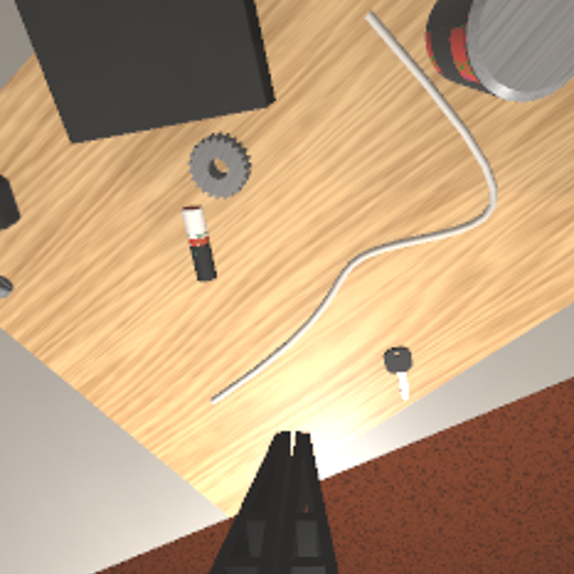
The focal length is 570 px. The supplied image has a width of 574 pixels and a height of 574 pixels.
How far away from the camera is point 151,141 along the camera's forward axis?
1.326 feet

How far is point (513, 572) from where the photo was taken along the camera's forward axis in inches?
53.22

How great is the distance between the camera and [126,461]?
0.503 metres

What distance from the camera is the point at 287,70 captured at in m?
0.382

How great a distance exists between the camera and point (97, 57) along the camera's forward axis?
340 millimetres

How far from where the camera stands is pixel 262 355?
45.3 centimetres

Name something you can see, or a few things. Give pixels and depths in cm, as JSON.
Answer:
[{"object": "battery", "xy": [198, 242], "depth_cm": 41.0}, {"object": "key", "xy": [400, 365], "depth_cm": 44.3}, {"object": "box", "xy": [144, 20], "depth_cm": 33.2}, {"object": "gear", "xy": [210, 171], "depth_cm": 38.9}, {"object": "can", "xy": [516, 25], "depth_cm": 24.0}]

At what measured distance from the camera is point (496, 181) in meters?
0.391

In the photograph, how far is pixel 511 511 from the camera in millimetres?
1278
